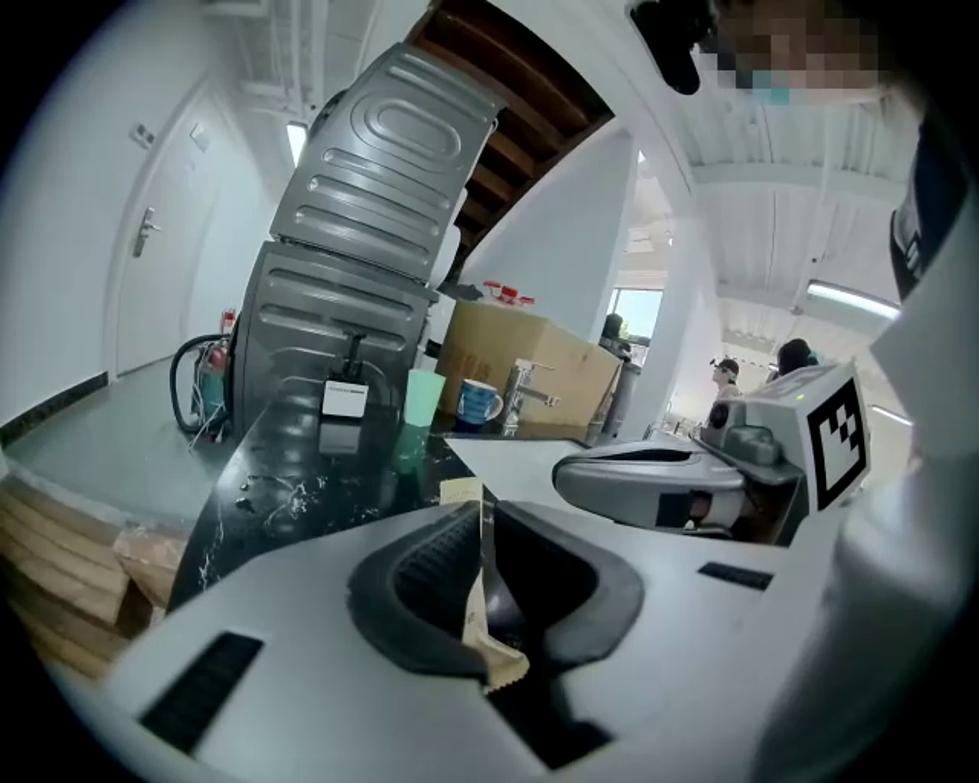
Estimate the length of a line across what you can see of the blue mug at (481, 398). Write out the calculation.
Actual span ~ 8.4 cm
Opposite edges: (477, 423), (484, 382)
Span in pixels = sqrt((484 - 477)**2 + (423 - 382)**2) = 42 px
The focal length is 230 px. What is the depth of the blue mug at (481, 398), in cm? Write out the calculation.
Distance from the camera = focal length * actual span / span in pixels = 230 * 8.4 / 42 = 46.0 cm
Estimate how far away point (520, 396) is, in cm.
55.7
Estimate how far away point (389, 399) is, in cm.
69.6
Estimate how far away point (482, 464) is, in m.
0.356
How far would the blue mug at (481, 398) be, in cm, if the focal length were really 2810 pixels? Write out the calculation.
Distance from the camera = focal length * actual span / span in pixels = 2810 * 8.4 / 42 = 562.0 cm
